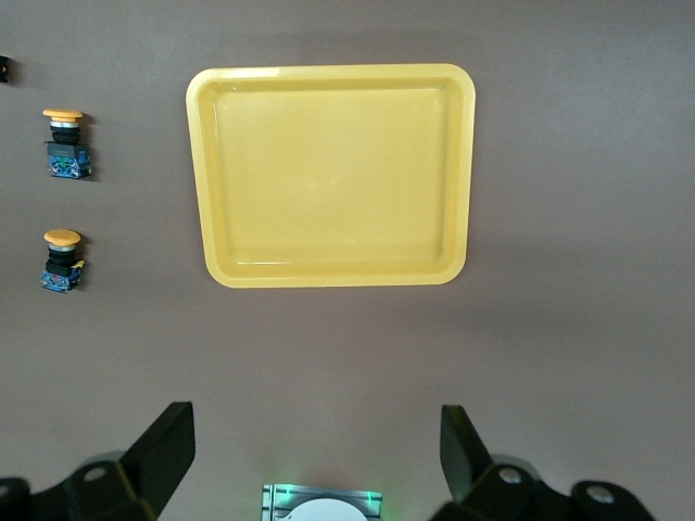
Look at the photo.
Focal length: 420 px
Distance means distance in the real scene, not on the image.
Please determine how far apart the spot at pixel column 173, row 357 and the spot at pixel column 462, row 430 are.
22.5 inches.
How much distance separates the camera from the spot at pixel column 173, row 357?
24.0 inches.
distance from camera to the spot at pixel column 462, row 430?
5.0 inches.
Give the depth of the spot at pixel column 668, row 213 relative to the camera.
21.4 inches.
Give me the difference in range between the spot at pixel column 91, row 327 and the spot at pixel column 203, row 175, the first being farther.
3.6 inches.
